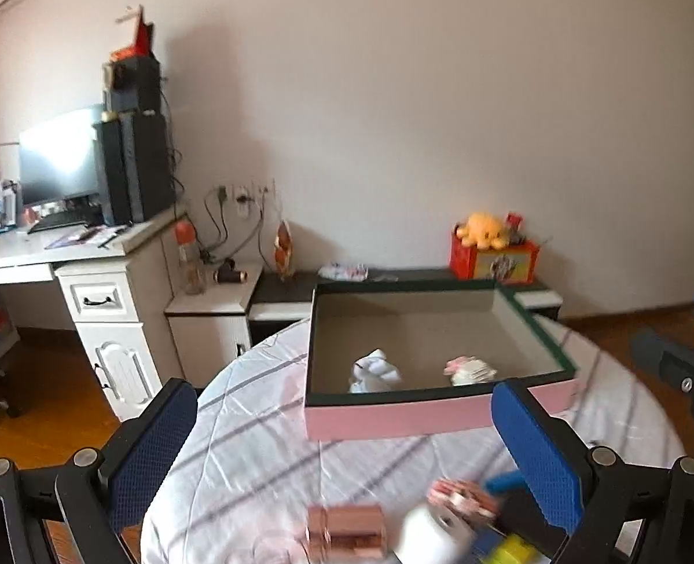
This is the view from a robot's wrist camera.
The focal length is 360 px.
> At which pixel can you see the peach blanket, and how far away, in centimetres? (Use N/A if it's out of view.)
N/A
